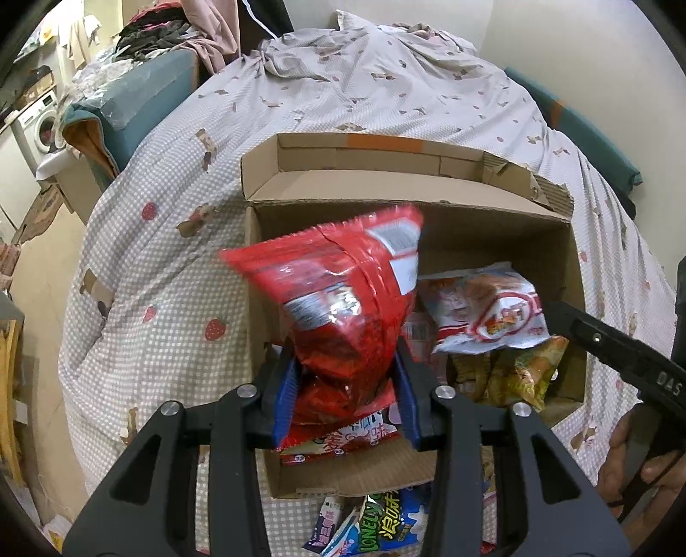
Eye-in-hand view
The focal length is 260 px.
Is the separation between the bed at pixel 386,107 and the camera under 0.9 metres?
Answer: yes
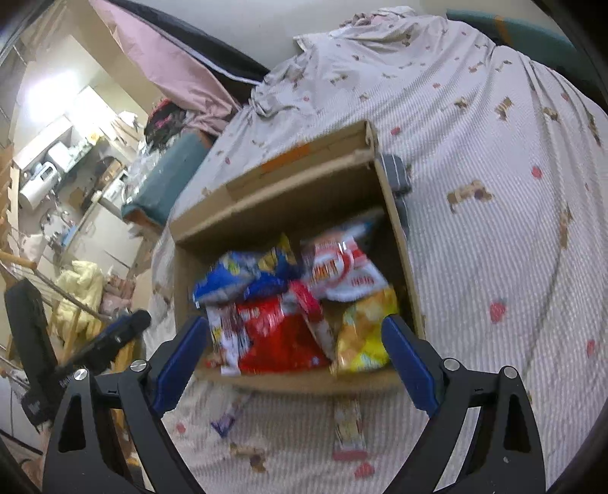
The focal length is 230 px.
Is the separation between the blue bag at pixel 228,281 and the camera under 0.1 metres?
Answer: no
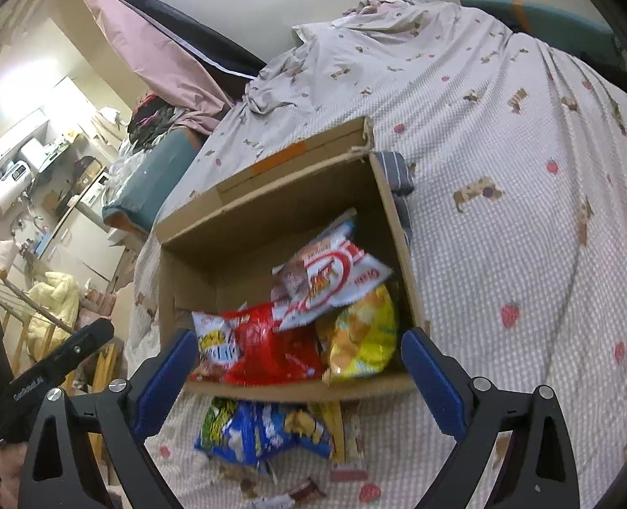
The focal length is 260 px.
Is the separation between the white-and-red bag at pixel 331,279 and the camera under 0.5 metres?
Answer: yes
